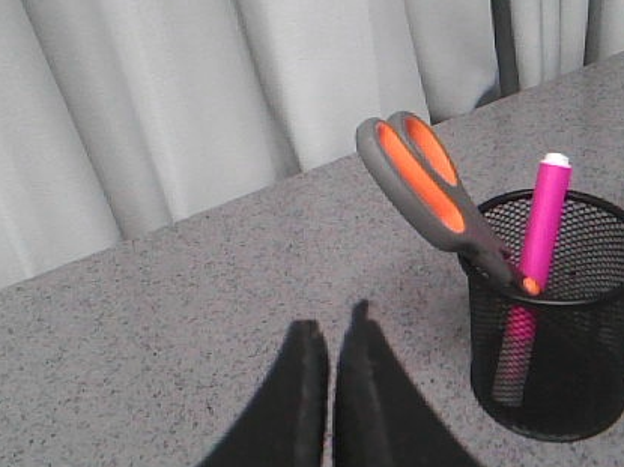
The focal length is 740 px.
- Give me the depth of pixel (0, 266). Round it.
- 54 centimetres
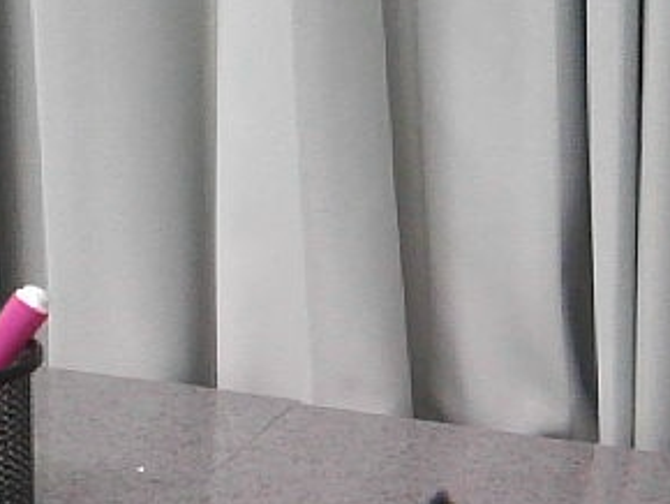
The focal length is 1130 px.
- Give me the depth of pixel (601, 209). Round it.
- 65 centimetres
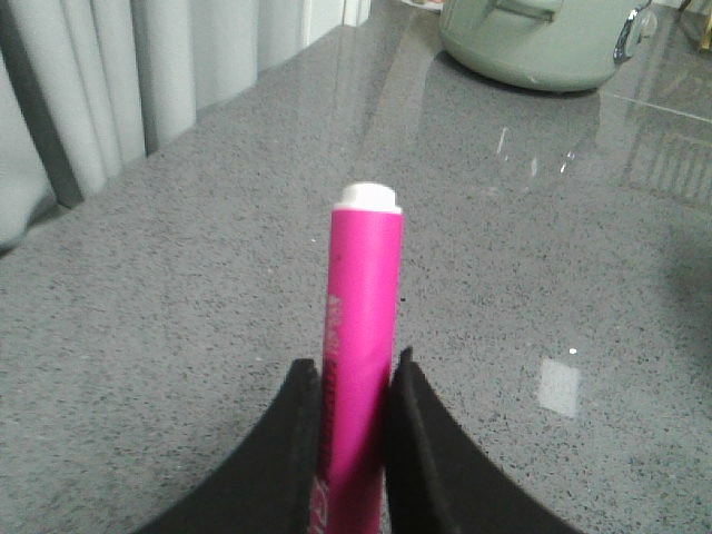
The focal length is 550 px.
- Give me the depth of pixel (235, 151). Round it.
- 49 centimetres
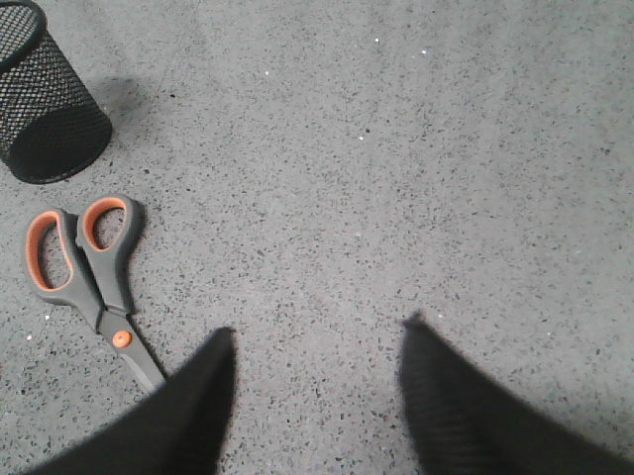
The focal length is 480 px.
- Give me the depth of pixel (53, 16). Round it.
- 51 centimetres
